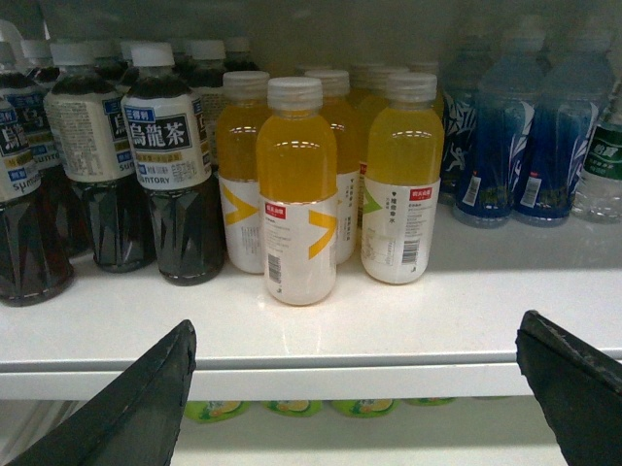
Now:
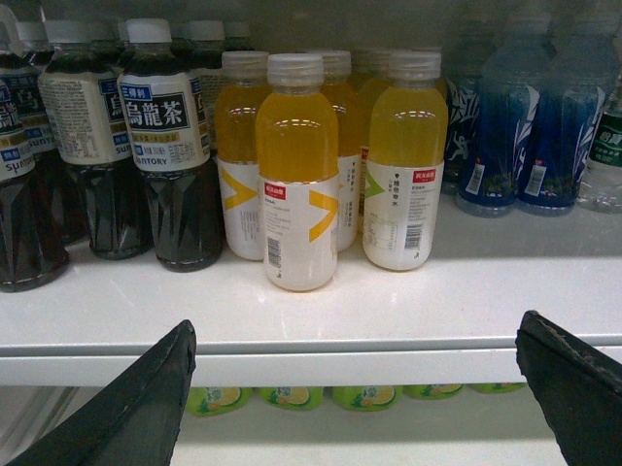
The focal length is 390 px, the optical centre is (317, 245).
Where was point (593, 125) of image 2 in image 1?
[587, 139]
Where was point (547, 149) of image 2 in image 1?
[542, 161]
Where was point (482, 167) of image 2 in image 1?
[478, 179]
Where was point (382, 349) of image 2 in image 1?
[380, 364]
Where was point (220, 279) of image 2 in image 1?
[221, 292]
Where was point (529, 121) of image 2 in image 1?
[524, 135]
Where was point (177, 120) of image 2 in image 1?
[179, 141]
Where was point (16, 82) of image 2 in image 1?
[21, 101]
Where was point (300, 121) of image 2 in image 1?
[300, 143]
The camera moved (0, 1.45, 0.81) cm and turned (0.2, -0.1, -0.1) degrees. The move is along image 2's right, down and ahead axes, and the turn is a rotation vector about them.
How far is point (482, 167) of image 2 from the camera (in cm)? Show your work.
Same point in image 1: (478, 179)
Lens distortion: small
Without the rotation = (478, 179) rotated by (-0.2, 0.1, 0.1) degrees = (479, 181)
Parallax in y = 181 - 167 = 14 px
Pixels from centre = 181 - 245 = -64 px
Depth = (focal length × move down - pixels from centre × move ahead) / parallax = (390 × 1.45 - (-64) × 0.81) / 14 = (565.5 - (-51.84)) / 14 = 617.34 / 14 = 44.1 cm
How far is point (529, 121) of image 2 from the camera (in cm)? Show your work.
Same point in image 1: (524, 135)
Lens distortion: small
Without the rotation = (524, 135) rotated by (-0.2, 0.1, 0.1) degrees = (525, 137)
Parallax in y = 137 - 121 = 16 px
Pixels from centre = 137 - 245 = -108 px
Depth = (focal length × move down - pixels from centre × move ahead) / parallax = (390 × 1.45 - (-108) × 0.81) / 16 = (565.5 - (-87.48)) / 16 = 652.98 / 16 = 40.8 cm
